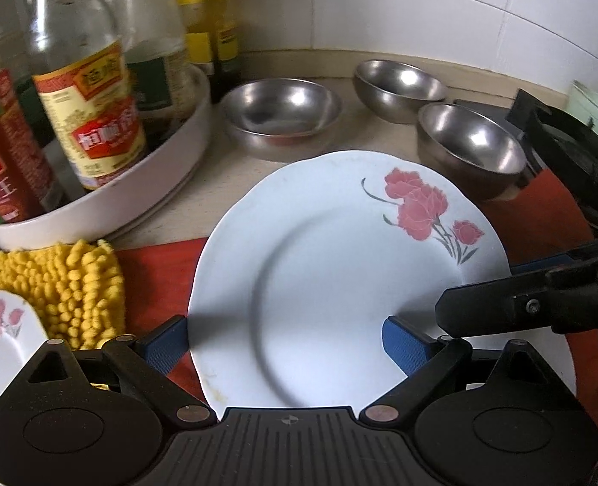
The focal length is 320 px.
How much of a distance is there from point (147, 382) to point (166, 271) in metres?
0.165

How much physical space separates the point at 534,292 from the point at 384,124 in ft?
1.066

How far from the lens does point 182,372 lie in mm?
176

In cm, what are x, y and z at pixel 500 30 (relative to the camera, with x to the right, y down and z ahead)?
(34.6, -35.9, 36.9)

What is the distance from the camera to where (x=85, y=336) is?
17.0 centimetres

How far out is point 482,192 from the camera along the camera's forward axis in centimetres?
24.3

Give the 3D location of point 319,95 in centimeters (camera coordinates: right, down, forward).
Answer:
(2.2, -15.1, 30.3)

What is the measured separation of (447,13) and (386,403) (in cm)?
52.9

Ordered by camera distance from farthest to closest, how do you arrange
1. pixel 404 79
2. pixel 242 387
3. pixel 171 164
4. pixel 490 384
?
pixel 404 79 → pixel 171 164 → pixel 242 387 → pixel 490 384

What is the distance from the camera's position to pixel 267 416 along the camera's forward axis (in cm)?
5.9

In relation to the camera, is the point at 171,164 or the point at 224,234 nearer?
the point at 224,234

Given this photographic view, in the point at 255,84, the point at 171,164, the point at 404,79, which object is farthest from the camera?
the point at 404,79

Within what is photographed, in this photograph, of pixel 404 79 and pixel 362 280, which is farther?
pixel 404 79

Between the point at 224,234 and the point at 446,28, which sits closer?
the point at 224,234

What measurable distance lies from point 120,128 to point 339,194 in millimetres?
153

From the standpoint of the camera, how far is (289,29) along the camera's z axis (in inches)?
14.76

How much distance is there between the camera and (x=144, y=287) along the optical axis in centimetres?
21.2

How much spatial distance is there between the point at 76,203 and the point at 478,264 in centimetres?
25.8

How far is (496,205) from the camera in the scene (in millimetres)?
273

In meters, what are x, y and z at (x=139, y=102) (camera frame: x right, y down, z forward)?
(-0.131, -0.117, 0.222)

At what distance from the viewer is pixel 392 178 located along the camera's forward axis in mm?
156

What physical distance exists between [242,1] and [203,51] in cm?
10.7

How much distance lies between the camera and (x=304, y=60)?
0.405 m
